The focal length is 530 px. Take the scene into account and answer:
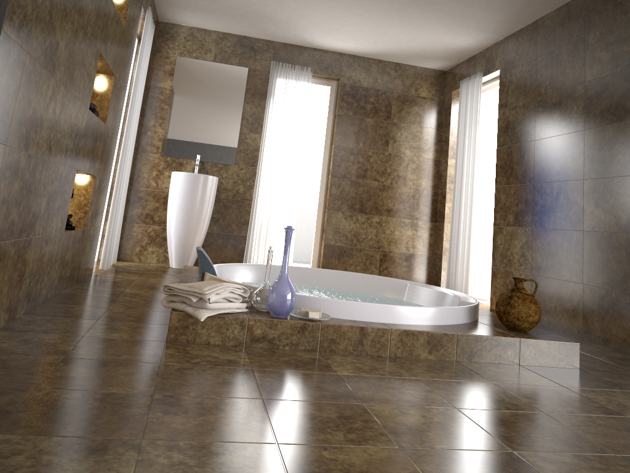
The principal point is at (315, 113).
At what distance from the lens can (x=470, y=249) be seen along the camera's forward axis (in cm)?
508

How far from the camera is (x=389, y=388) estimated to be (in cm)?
195

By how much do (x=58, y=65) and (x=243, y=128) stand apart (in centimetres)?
333

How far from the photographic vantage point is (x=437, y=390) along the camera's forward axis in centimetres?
199

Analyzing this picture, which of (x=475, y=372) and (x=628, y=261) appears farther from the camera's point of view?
(x=628, y=261)

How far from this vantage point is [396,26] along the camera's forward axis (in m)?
5.14

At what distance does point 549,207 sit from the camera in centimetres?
410

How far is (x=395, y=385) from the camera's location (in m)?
2.00

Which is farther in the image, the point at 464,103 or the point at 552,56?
the point at 464,103

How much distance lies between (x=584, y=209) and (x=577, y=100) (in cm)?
80

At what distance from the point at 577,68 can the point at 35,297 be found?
3.84 meters

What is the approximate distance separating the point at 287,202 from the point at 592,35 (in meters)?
3.29

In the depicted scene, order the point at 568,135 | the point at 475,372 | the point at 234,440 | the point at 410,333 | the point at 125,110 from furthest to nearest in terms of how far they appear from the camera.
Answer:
the point at 125,110
the point at 568,135
the point at 410,333
the point at 475,372
the point at 234,440

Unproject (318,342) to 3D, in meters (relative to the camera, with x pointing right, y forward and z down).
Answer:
(0.02, 2.39, 1.03)

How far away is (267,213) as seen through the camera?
5601 millimetres

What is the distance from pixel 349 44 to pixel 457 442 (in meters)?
4.62

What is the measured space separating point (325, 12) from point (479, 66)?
5.77 ft

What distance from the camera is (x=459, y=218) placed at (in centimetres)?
537

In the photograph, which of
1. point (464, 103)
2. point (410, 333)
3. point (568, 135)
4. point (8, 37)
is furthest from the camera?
point (464, 103)

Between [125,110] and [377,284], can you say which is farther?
[125,110]

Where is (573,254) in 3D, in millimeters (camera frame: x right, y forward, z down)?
(1827, 3756, 992)

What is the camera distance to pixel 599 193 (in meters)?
3.60

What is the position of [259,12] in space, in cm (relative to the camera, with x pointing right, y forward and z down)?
(-54, 517, -99)
